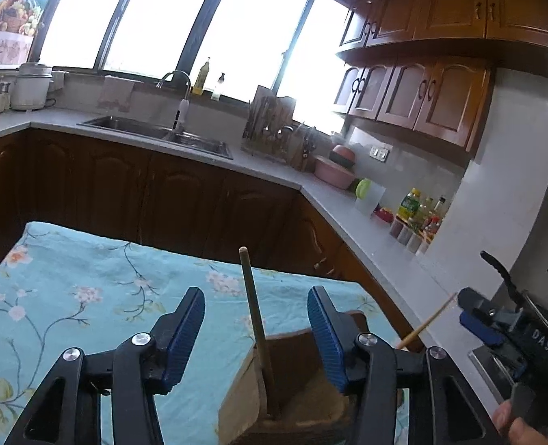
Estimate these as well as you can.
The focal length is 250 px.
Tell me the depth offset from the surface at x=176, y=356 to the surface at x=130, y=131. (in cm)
Estimated 111.3cm.
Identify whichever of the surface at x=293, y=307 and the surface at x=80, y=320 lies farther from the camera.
The surface at x=293, y=307, I'd say.
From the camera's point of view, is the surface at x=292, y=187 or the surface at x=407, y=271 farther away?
It's the surface at x=292, y=187.
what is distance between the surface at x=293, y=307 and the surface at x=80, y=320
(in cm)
The distance is about 36.1cm.
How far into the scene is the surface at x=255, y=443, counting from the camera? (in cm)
Estimated at 15.5cm.
